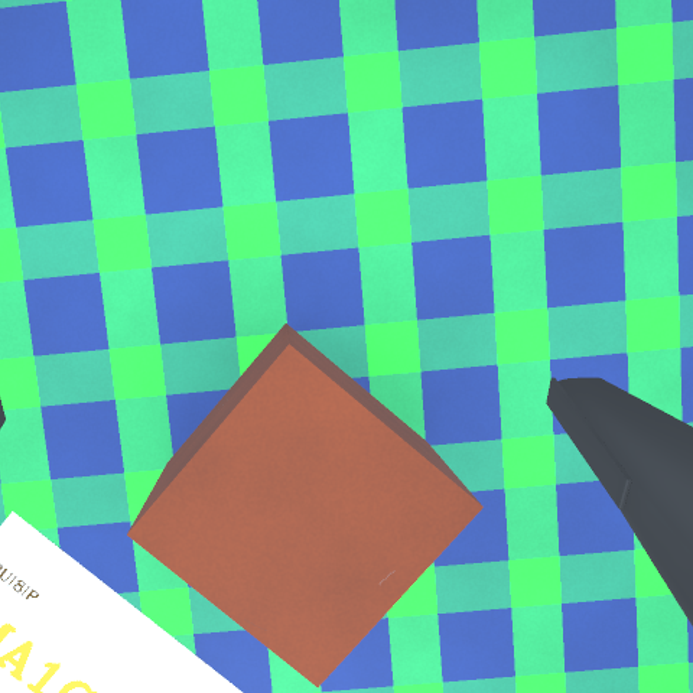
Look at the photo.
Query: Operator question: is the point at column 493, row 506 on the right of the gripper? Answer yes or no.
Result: yes
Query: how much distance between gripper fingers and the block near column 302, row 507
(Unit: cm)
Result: 5.3 cm
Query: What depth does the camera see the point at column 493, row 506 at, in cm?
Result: 19.3 cm
